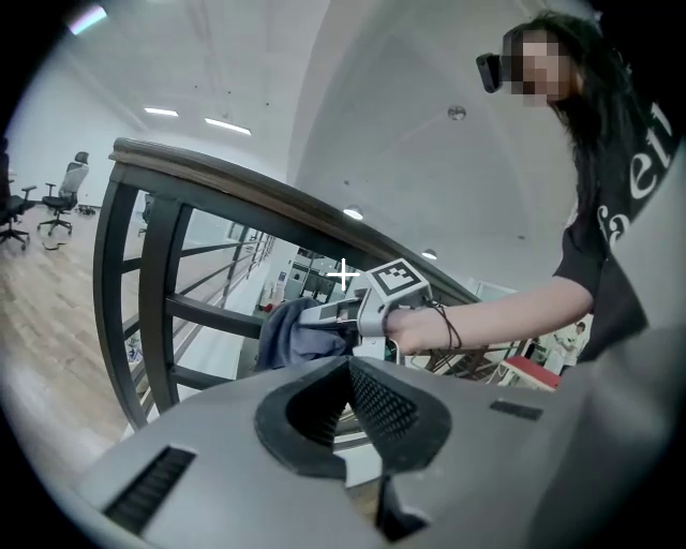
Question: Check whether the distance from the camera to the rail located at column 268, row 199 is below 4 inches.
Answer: no

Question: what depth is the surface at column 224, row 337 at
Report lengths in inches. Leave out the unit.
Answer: 41.8

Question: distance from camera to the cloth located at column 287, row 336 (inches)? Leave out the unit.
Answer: 9.2

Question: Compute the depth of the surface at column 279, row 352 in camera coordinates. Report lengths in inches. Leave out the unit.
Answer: 8.7

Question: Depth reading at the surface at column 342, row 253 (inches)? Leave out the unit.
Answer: 11.7

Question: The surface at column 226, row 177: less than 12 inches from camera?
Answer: yes

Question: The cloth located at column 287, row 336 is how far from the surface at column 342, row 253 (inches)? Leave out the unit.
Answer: 6.7

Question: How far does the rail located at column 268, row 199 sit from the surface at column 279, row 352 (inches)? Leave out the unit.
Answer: 9.1

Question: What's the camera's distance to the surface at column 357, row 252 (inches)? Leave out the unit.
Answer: 12.0

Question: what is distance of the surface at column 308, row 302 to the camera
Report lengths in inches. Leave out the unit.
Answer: 11.0

